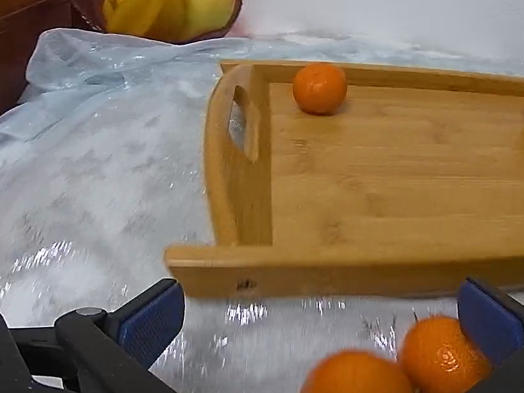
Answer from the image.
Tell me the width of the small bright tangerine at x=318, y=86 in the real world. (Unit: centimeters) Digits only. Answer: 3.8
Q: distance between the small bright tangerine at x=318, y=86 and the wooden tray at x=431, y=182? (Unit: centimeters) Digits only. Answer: 11.0
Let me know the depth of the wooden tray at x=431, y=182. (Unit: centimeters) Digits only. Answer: 28.0
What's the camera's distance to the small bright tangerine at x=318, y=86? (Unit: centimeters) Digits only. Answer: 33.7
